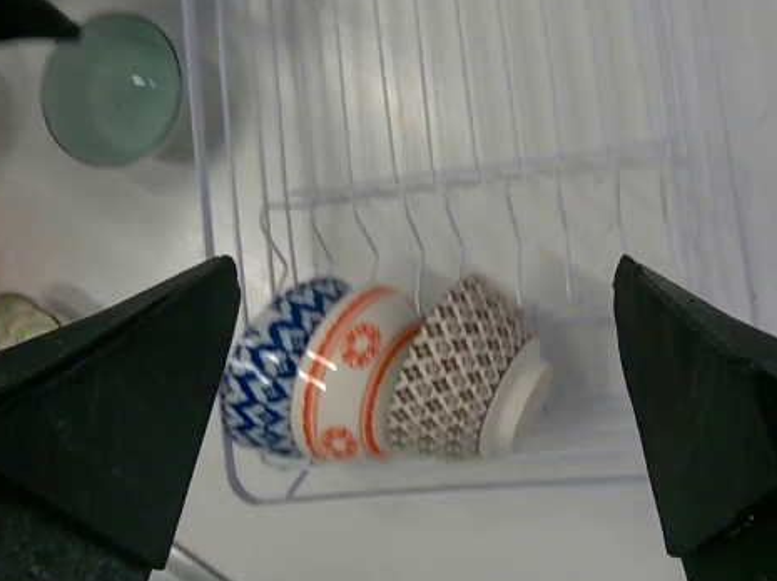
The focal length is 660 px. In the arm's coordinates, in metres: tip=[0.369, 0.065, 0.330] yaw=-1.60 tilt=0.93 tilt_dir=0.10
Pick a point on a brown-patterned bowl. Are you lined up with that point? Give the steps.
Brown-patterned bowl: pixel (475, 363)
Going straight down, the gripper lands at: (519, 237)
Gap right in the picture ≈ -0.014 m
Gap up in the picture ≈ -0.063 m
Picture right, in the arm's axes = (cos(yaw), sin(yaw)) = (cos(-1.60), sin(-1.60)) = (-0.029, -1.000)
Picture up, in the arm's axes = (-sin(yaw), cos(yaw)) = (1.000, -0.029)
Move = gap right · picture right + gap up · picture up = -0.014 · (-0.029, -1.000) + (-0.063) · (1.000, -0.029) = (-0.063, 0.016) m
New position = tip + move = (0.369, 0.065) + (-0.063, 0.016) = (0.306, 0.081) m
Length of the move = √((-0.063)² + 0.016²) = 0.065 m
Lined up (within 0.02 m)? 0.065 ≥ 0.02, so no
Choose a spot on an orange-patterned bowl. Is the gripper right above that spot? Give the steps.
Orange-patterned bowl: pixel (356, 351)
Going straight down, the gripper lands at: (519, 237)
Gap right in the picture ≈ -0.080 m
Gap up in the picture ≈ -0.060 m
Picture right, in the arm's axes = (cos(yaw), sin(yaw)) = (cos(-1.60), sin(-1.60)) = (-0.029, -1.000)
Picture up, in the arm's axes = (-sin(yaw), cos(yaw)) = (1.000, -0.029)
Move = gap right · picture right + gap up · picture up = -0.080 · (-0.029, -1.000) + (-0.060) · (1.000, -0.029) = (-0.058, 0.082) m
New position = tip + move = (0.369, 0.065) + (-0.058, 0.082) = (0.311, 0.147) m
Length of the move = √((-0.058)² + 0.082²) = 0.100 m
Lined up (within 0.02 m)? 0.100 ≥ 0.02, so no
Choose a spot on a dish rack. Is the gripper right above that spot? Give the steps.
Dish rack: pixel (453, 75)
Going straight down, the gripper lands at: (519, 237)
Gap right in the picture ≈ -0.048 m
Gap up in the picture ≈ 0.119 m
Picture right, in the arm's axes = (cos(yaw), sin(yaw)) = (cos(-1.60), sin(-1.60)) = (-0.029, -1.000)
Picture up, in the arm's axes = (-sin(yaw), cos(yaw)) = (1.000, -0.029)
Move = gap right · picture right + gap up · picture up = -0.048 · (-0.029, -1.000) + 0.119 · (1.000, -0.029) = (0.120, 0.045) m
New position = tip + move = (0.369, 0.065) + (0.120, 0.045) = (0.489, 0.110) m
Length of the move = √(0.120² + 0.045²) = 0.128 m
Lined up (within 0.02 m)? 0.128 ≥ 0.02, so no
